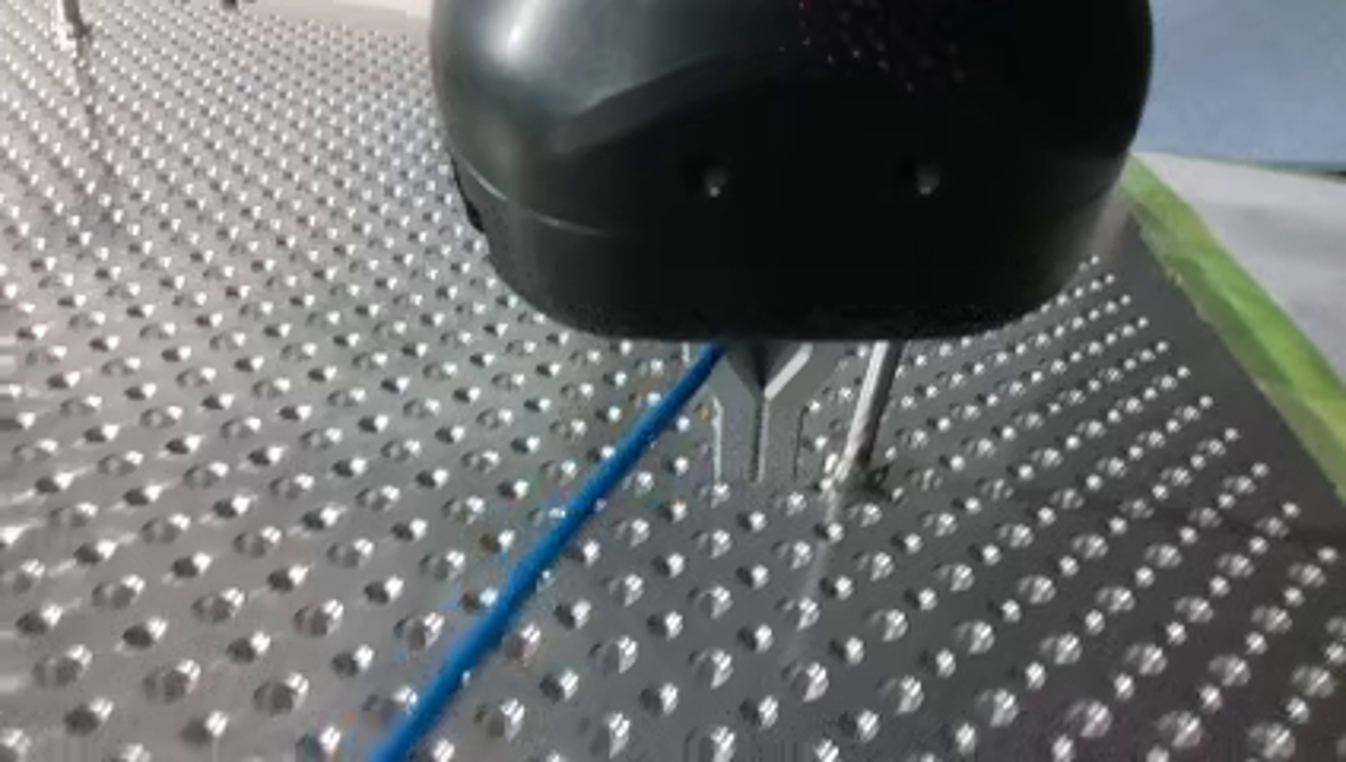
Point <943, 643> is 0.0 in above the table.
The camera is 5.9 in above the table.
